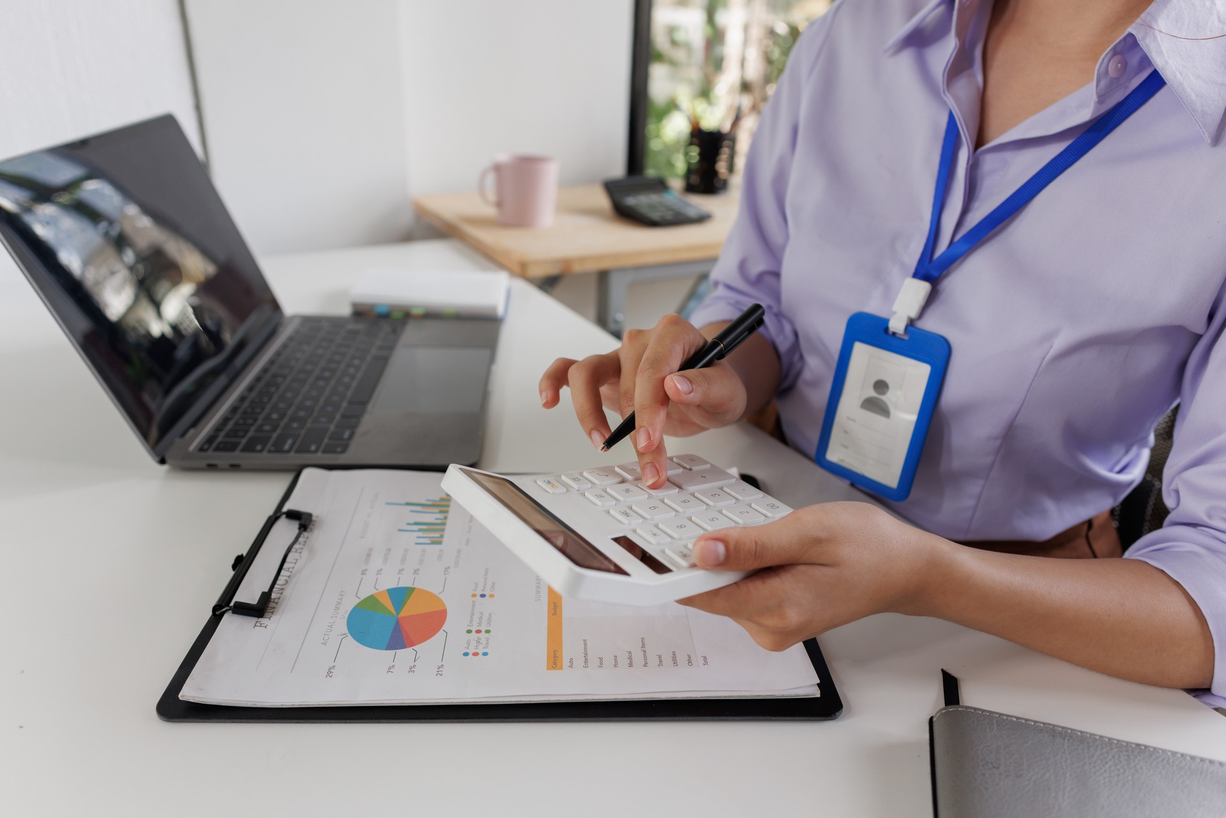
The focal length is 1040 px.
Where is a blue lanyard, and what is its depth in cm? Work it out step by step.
Location: (1027, 188)
Opposite edges: (912, 274), (1165, 80)
Size in the image = √((1165 - 912)² + (274 - 80)²) = 319 px
Actual size ≈ 16.8 cm
Depth = focal length · actual size / size in the image = 1040 · 16.8 / 319 = 54.8 cm
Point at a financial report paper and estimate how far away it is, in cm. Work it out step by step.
Location: (450, 621)
Opposite edges: (239, 591), (813, 670)
Size in the image = √((813 - 239)² + (670 - 591)²) = 579 px
Actual size ≈ 25.5 cm
Depth = focal length · actual size / size in the image = 1040 · 25.5 / 579 = 45.8 cm
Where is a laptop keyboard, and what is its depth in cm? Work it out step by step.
Location: (309, 389)
Opposite edges: (196, 450), (402, 323)
Size in the image = √((402 - 196)² + (450 - 323)²) = 242 px
Actual size ≈ 15.8 cm
Depth = focal length · actual size / size in the image = 1040 · 15.8 / 242 = 67.9 cm
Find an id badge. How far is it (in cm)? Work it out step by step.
Location: (880, 403)
Opposite edges: (863, 487), (888, 323)
Size in the image = √((888 - 863)² + (487 - 323)²) = 166 px
Actual size ≈ 9.7 cm
Depth = focal length · actual size / size in the image = 1040 · 9.7 / 166 = 60.8 cm
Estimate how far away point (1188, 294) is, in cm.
51.0
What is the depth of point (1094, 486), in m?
0.610
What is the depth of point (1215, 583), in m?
0.464
